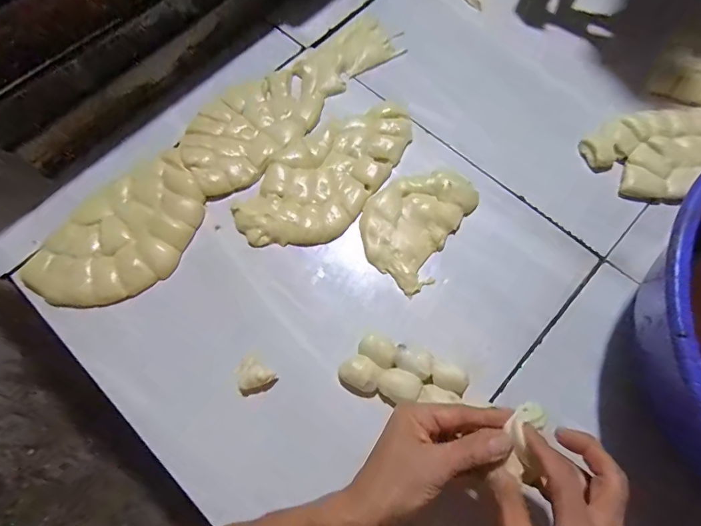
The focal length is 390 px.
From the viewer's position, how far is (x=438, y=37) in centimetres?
58.2

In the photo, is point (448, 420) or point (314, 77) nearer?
point (448, 420)

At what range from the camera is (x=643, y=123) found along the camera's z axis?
499 mm

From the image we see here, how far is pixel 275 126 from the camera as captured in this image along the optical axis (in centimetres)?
52.1

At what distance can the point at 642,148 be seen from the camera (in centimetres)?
48.3

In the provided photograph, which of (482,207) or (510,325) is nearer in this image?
(510,325)

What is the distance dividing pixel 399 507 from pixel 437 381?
0.147 metres

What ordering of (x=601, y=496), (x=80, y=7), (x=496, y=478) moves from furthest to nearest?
(x=80, y=7)
(x=496, y=478)
(x=601, y=496)

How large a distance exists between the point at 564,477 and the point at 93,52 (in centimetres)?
60.5

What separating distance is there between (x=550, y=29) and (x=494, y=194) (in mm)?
316

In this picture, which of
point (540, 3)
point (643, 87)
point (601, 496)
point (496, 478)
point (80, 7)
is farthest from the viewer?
point (540, 3)

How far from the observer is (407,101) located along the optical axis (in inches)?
20.95

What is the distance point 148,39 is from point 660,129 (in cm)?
65.5

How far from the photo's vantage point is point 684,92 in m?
0.512

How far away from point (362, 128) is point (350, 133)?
0.018 meters

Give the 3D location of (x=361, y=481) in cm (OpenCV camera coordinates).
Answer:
(0.8, 16.3, 28.4)

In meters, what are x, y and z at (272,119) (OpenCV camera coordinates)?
(-0.105, -0.192, 0.524)

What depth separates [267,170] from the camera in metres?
0.495

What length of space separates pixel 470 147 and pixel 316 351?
1.150 ft

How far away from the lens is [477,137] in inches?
21.22

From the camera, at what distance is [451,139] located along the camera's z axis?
0.538 metres

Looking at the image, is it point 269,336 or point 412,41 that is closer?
point 269,336

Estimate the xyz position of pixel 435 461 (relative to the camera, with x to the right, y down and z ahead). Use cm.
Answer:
(6.2, 14.5, 27.8)
